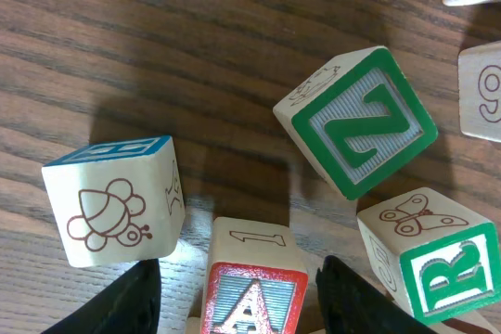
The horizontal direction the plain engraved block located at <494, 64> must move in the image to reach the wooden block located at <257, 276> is left.
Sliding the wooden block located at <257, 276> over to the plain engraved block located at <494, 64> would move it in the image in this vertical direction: up.
